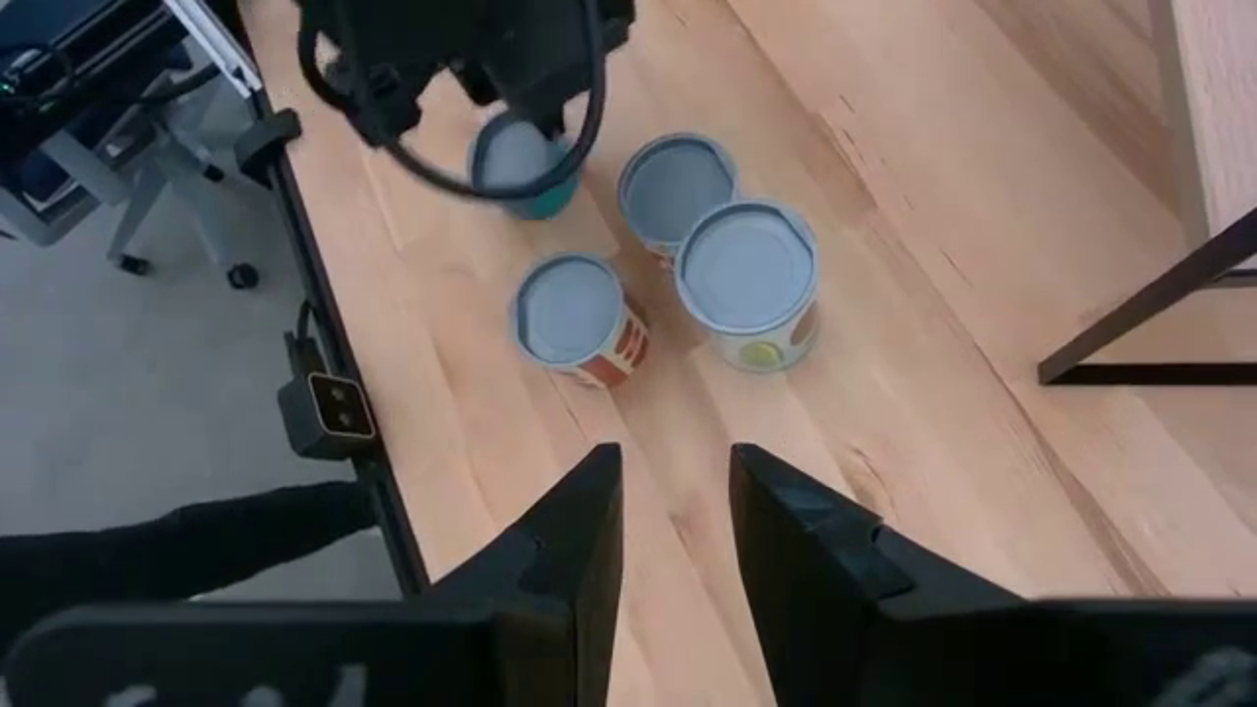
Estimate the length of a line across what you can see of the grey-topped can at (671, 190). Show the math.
Physical size: about 6.3 cm
Edges: (634, 232), (715, 143)
Size in the image = sqrt((715 - 634)^2 + (232 - 143)^2) = 120 px
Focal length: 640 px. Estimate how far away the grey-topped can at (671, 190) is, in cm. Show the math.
Depth = focal length * physical size / size in the image = 640 * 6.3 / 120 = 33.6 cm
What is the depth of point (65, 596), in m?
0.737
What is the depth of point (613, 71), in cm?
42.9
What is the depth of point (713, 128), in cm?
39.8
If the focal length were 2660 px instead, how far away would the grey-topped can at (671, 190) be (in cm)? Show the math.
Depth = focal length * physical size / size in the image = 2660 * 6.3 / 120 = 139.7 cm
